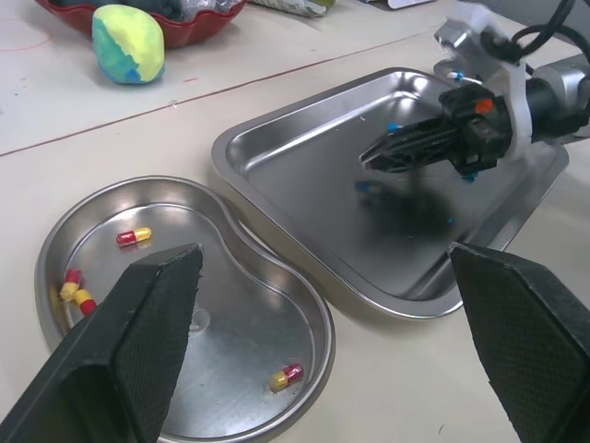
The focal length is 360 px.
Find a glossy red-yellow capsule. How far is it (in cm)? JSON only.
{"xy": [72, 281], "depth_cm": 19.6}
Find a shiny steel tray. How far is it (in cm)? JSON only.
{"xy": [289, 159], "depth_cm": 31.1}
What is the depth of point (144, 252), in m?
0.226
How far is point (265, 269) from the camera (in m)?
0.217
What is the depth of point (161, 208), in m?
0.244
